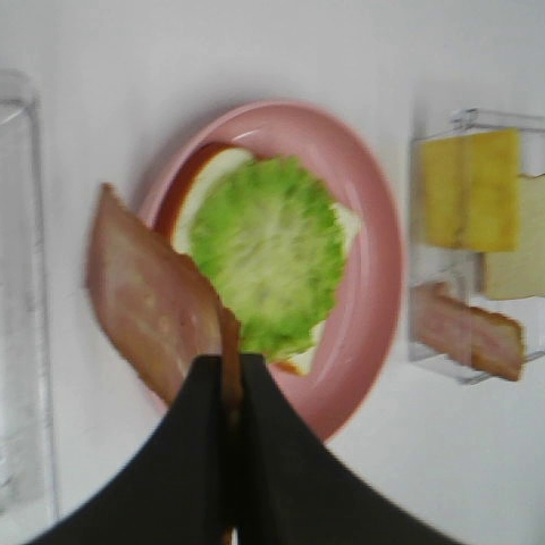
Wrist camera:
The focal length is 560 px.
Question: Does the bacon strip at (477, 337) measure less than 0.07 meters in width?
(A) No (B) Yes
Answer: B

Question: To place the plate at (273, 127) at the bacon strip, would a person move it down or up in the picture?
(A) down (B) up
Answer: A

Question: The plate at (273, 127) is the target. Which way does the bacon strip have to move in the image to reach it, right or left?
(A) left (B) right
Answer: A

